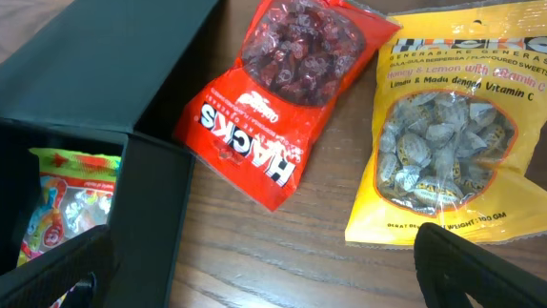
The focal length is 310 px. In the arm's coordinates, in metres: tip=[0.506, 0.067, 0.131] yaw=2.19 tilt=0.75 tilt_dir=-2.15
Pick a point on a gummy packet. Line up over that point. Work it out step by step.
Gummy packet: pixel (253, 119)
Where the gripper would land: (323, 230)
Gap right in the image ≈ -0.042 m
Gap up in the image ≈ 0.078 m
Image right, in the arm's axes = (cos(yaw), sin(yaw)) = (cos(2.19), sin(2.19)) = (-0.580, 0.814)
Image up, in the arm's axes = (-sin(yaw), cos(yaw)) = (-0.814, -0.580)
Move = gap right × image right + gap up × image up = -0.042 × (-0.580, 0.814) + 0.078 × (-0.814, -0.580) = (-0.039, -0.079) m
New position = tip + move = (0.506, 0.067) + (-0.039, -0.079) = (0.467, -0.012) m
Length of the move = √((-0.039)² + (-0.079)²) = 0.088 m
Lined up before moving (within 0.02 m)? 0.088 ≥ 0.02, so no
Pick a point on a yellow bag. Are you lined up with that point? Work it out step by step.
Yellow bag: pixel (474, 64)
Where the gripper would land: (323, 230)
Gap right in the image ≈ 0.100 m
Gap up in the image ≈ 0.099 m
Image right, in the arm's axes = (cos(yaw), sin(yaw)) = (cos(2.19), sin(2.19)) = (-0.580, 0.814)
Image up, in the arm's axes = (-sin(yaw), cos(yaw)) = (-0.814, -0.580)
Move = gap right × image right + gap up × image up = 0.100 × (-0.580, 0.814) + 0.099 × (-0.814, -0.580) = (-0.139, 0.024) m
New position = tip + move = (0.506, 0.067) + (-0.139, 0.024) = (0.367, 0.091) m
Length of the move = √((-0.139)² + 0.024²) = 0.141 m
Lined up (within 0.02 m)? 0.141 ≥ 0.02, so no
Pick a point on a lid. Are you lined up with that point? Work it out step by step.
Lid: pixel (82, 78)
Where the gripper would land: (323, 230)
Gap right in the image ≈ -0.173 m
Gap up in the image ≈ 0.115 m
Image right, in the arm's axes = (cos(yaw), sin(yaw)) = (cos(2.19), sin(2.19)) = (-0.580, 0.814)
Image up, in the arm's axes = (-sin(yaw), cos(yaw)) = (-0.814, -0.580)
Move = gap right × image right + gap up × image up = -0.173 × (-0.580, 0.814) + 0.115 × (-0.814, -0.580) = (0.007, -0.208) m
New position = tip + move = (0.506, 0.067) + (0.007, -0.208) = (0.513, -0.141) m
Length of the move = √(0.007² + (-0.208)²) = 0.208 m
Lined up (within 0.02 m)? 0.208 ≥ 0.02, so no
